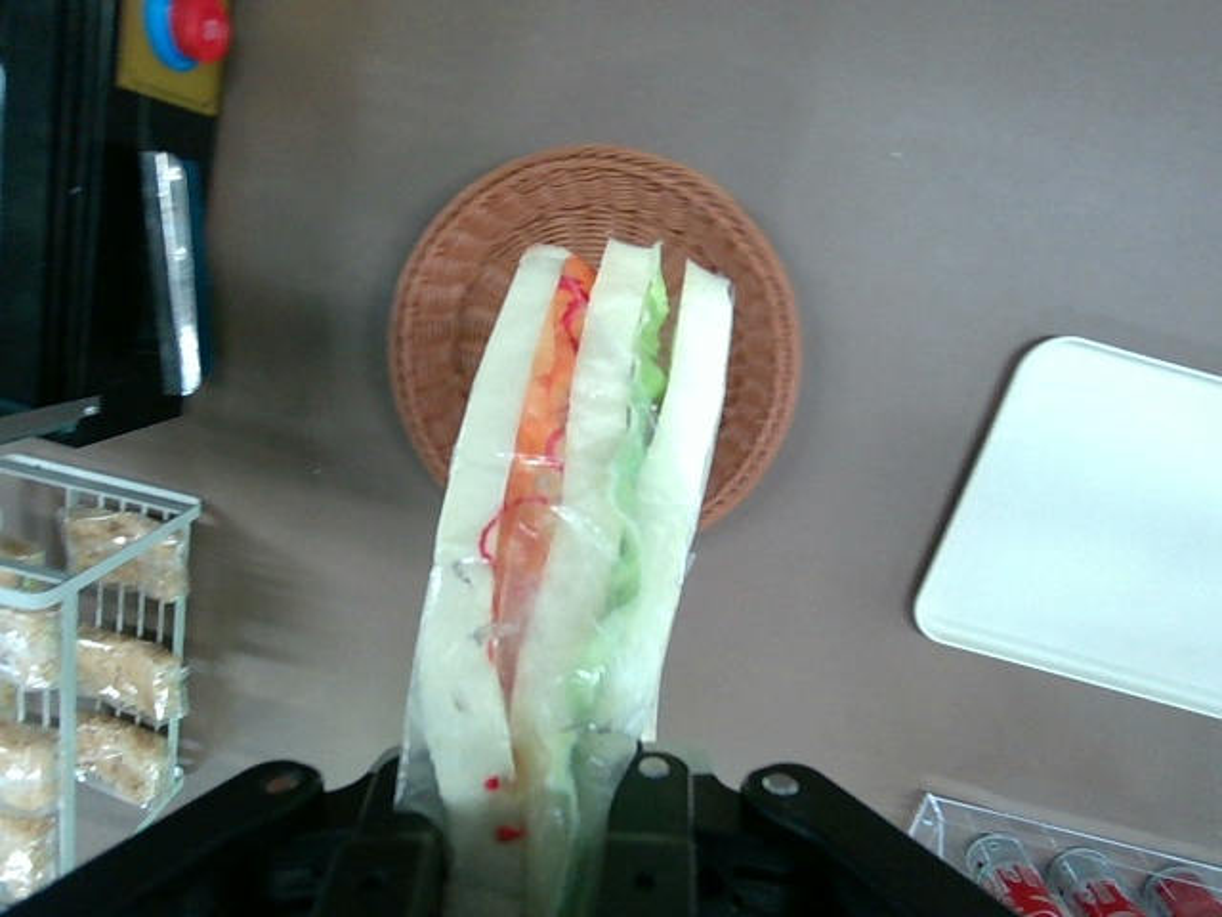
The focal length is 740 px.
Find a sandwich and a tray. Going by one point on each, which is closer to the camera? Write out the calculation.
Sandwich: pixel (571, 574), depth ≈ 12.3 cm
Tray: pixel (1089, 535), depth ≈ 59.0 cm
Comparison: 12.3 < 59.0
Closer to the camera: sandwich
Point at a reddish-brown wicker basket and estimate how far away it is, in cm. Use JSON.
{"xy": [457, 304], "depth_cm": 56.1}
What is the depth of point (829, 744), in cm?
67.2
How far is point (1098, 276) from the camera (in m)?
0.535
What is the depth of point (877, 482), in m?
0.595
